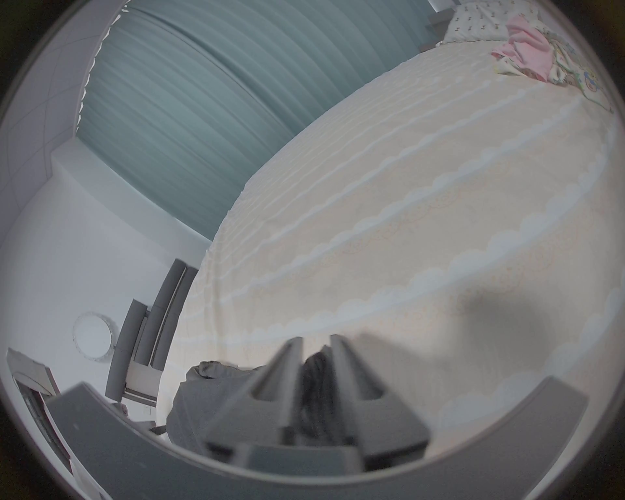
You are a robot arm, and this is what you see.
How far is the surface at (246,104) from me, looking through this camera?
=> 100.7 centimeters
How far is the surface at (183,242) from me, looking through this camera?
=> 175.7 centimeters
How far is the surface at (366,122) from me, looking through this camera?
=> 30.6 centimeters
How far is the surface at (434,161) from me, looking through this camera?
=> 13.4 centimeters
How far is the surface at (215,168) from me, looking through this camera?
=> 141.0 centimeters
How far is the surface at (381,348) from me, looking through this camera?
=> 9.1 centimeters
